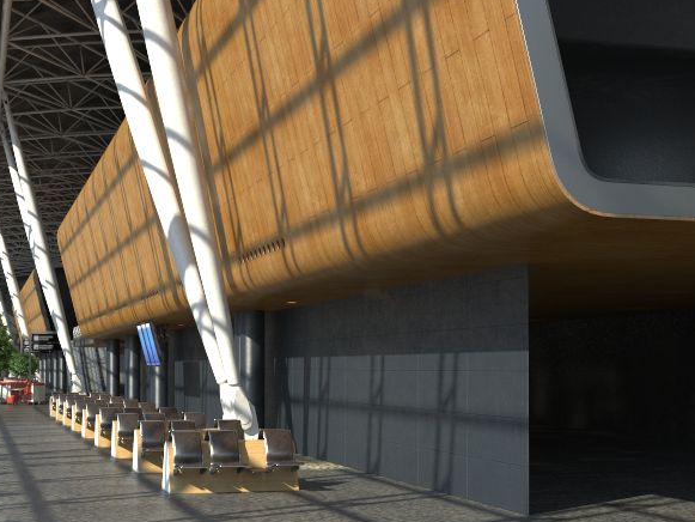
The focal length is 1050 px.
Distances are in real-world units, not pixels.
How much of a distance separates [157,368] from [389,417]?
61.2 feet

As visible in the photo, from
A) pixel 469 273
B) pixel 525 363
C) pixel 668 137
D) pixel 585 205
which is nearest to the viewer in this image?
pixel 585 205

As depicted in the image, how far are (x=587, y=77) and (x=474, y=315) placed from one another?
595 cm

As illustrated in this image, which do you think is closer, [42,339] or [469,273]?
[469,273]

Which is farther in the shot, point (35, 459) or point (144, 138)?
point (144, 138)

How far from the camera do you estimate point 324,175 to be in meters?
13.9

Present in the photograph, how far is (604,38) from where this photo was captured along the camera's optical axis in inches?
642

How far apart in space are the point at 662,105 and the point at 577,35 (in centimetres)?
376

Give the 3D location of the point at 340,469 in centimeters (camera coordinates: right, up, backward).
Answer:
(-12, -362, -1814)

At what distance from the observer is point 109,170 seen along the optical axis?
2932 cm

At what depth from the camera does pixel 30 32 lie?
47.8 metres

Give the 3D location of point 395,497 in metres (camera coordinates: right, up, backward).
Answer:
(0.66, -3.23, -14.33)

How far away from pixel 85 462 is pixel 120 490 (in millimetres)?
4550

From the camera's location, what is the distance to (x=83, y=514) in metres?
12.3

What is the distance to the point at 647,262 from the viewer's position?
12991 mm

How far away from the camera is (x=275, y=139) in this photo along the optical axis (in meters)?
15.4

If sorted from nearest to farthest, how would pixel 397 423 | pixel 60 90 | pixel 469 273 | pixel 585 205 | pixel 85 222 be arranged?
pixel 585 205 → pixel 469 273 → pixel 397 423 → pixel 85 222 → pixel 60 90

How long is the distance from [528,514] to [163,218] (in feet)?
35.7

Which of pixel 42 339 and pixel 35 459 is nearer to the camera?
pixel 35 459

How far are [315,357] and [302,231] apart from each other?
583cm

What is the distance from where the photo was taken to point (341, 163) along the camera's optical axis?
13235mm

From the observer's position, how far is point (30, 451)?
70.2ft

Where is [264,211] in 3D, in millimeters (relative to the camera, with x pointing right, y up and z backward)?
(-1300, 772, -16619)
